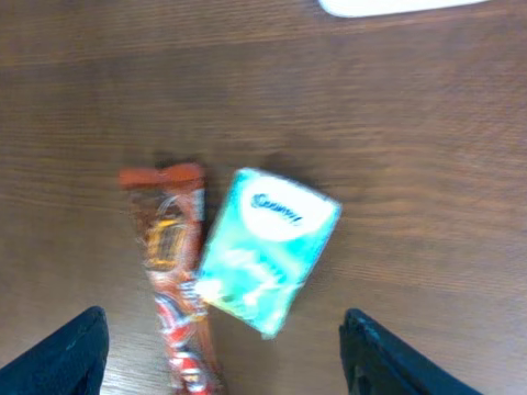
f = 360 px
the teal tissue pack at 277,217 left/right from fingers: right 2.7 centimetres
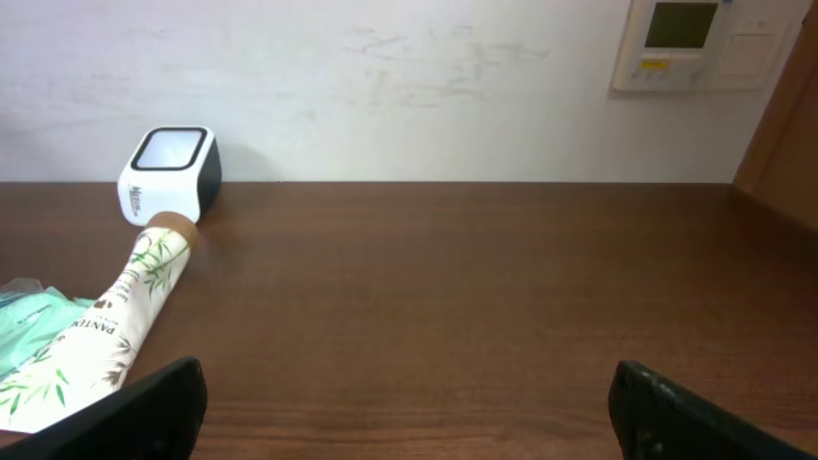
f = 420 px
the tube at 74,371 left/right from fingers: left 21.9 centimetres
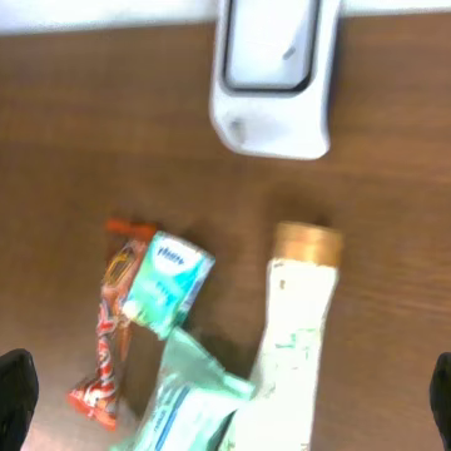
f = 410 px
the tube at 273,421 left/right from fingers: right 2.7 centimetres
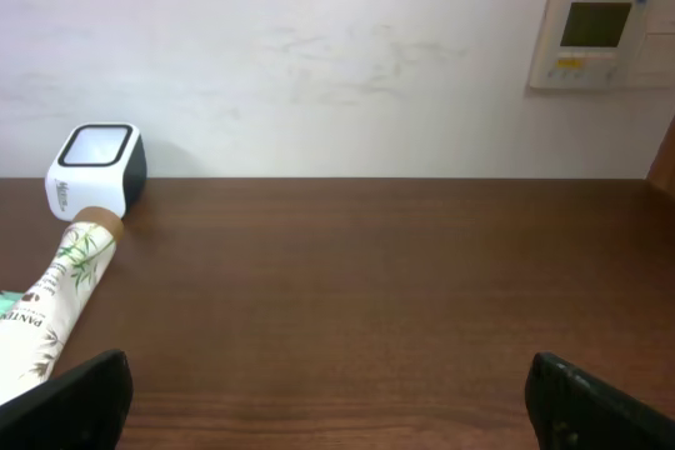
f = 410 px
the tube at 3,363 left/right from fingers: left 21.9 centimetres
